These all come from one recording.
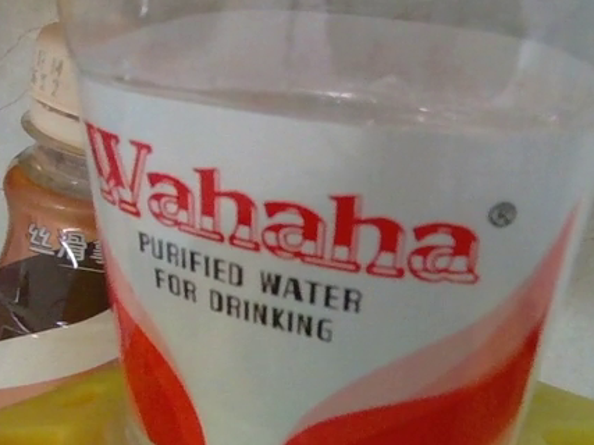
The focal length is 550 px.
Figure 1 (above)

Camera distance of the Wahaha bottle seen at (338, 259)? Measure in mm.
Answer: Its depth is about 50 mm.
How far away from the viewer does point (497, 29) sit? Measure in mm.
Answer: Close to 91 mm.
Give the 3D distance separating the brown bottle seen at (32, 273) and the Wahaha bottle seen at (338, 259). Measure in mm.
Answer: Straight line: 76 mm.
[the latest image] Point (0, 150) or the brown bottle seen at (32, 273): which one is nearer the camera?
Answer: It's the brown bottle seen at (32, 273).
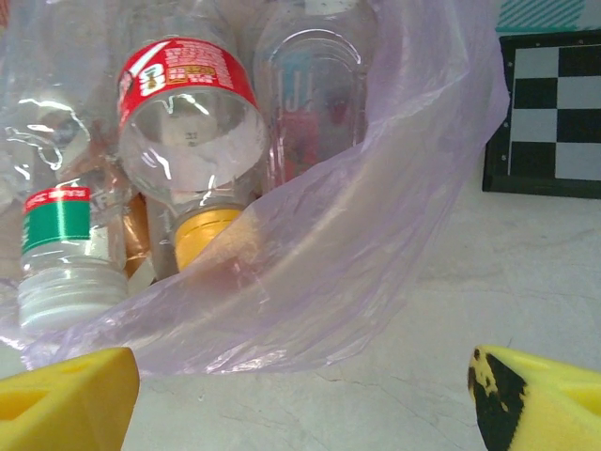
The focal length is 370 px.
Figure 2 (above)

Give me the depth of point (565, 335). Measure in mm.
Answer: Roughly 342 mm.
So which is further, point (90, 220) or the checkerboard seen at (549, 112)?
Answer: The checkerboard seen at (549, 112), it's more distant.
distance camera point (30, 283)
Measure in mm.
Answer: About 149 mm.
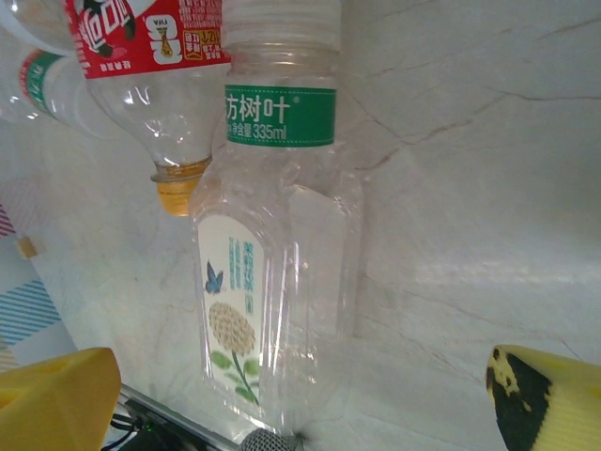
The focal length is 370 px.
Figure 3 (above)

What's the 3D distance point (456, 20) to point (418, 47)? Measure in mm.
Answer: Best guess: 13 mm.
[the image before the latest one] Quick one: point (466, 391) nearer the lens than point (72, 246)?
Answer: no
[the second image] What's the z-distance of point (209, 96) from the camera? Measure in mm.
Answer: About 143 mm.
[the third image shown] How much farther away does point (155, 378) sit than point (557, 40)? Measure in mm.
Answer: Point (155, 378) is 325 mm farther back.
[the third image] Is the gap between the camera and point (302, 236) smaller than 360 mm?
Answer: yes
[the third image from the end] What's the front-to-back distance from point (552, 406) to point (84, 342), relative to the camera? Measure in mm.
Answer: 32 mm farther.
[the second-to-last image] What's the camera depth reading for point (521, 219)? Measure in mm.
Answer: About 388 mm from the camera.
